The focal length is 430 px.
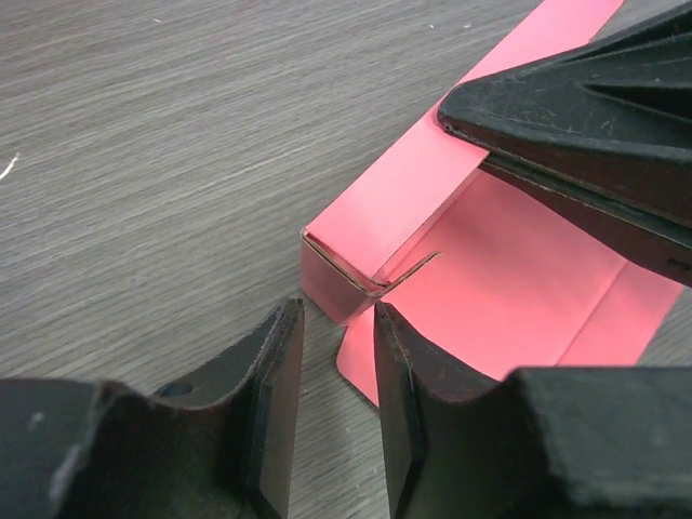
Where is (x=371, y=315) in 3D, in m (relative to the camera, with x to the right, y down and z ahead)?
(0.011, 0.023, 0.186)

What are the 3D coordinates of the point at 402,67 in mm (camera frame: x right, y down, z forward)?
(31, -107, 233)

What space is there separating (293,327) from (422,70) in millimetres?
175

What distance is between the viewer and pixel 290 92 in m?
0.221

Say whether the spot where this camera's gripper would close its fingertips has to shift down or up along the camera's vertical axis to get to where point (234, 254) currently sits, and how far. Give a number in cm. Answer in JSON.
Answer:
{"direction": "up", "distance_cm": 2.1}

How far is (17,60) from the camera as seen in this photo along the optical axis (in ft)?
0.697

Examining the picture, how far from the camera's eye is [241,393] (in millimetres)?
71

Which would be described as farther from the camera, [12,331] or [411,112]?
[411,112]

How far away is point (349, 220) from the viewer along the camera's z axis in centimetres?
11.9

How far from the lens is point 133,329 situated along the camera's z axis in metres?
0.178

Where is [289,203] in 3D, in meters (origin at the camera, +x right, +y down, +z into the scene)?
(-0.027, -0.027, 0.202)

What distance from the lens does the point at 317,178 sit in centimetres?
20.7

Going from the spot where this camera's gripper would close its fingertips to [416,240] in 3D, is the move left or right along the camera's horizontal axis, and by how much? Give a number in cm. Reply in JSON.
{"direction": "right", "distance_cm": 3.6}

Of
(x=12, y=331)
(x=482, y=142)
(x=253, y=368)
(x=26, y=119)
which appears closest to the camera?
(x=253, y=368)

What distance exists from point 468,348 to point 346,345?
0.176ft

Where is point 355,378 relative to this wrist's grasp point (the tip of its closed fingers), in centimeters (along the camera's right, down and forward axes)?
(0.7, 3.1, 2.8)

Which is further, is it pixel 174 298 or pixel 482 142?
pixel 174 298

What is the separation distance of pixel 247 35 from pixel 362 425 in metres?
0.208

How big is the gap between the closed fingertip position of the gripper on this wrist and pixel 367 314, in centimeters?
3.8

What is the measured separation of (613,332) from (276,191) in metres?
0.170

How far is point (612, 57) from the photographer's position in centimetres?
11.0

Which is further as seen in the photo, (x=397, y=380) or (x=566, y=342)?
(x=566, y=342)

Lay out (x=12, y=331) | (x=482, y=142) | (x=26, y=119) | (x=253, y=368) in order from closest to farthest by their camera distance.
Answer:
(x=253, y=368)
(x=482, y=142)
(x=12, y=331)
(x=26, y=119)

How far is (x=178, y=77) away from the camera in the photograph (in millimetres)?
218

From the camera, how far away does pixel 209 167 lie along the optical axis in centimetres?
20.4

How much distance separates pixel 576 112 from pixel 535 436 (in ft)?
0.321

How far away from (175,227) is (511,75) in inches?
5.90
